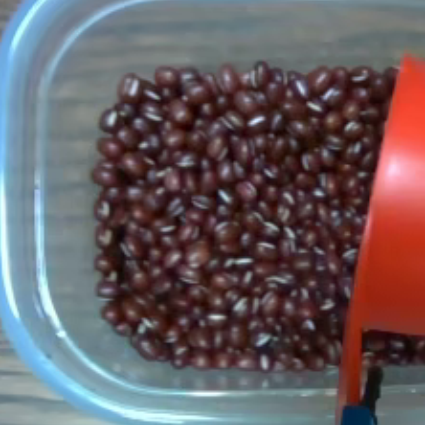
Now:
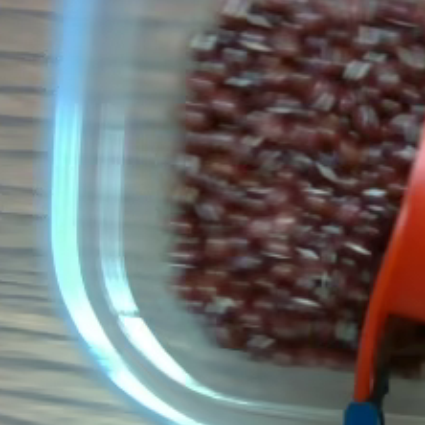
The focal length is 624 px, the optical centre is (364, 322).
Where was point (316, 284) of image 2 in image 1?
[227, 301]
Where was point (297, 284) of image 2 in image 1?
[210, 303]
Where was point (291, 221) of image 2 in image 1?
[202, 251]
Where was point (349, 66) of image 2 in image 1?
[227, 123]
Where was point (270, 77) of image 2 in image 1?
[167, 139]
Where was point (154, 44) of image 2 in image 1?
[70, 120]
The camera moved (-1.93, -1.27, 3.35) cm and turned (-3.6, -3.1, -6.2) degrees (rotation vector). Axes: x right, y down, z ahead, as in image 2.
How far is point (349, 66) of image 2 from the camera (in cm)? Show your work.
Match in image 1: (227, 123)
Lens distortion: small
Corrected for the turn = (227, 123) rotated by (3.6, 3.1, 6.2) degrees = (284, 69)
Disparity in x = 284 - 349 = -65 px
Pixels from centre = 284 - 364 = -80 px
Depth = (focal length * move right - pixels from centre * move ahead) / disparity = (624 * (-1.93) - (-80) * 3.35) / (-65) = (-1204.32 - (-268)) / (-65) = -936.32 / (-65) = 14.4 cm
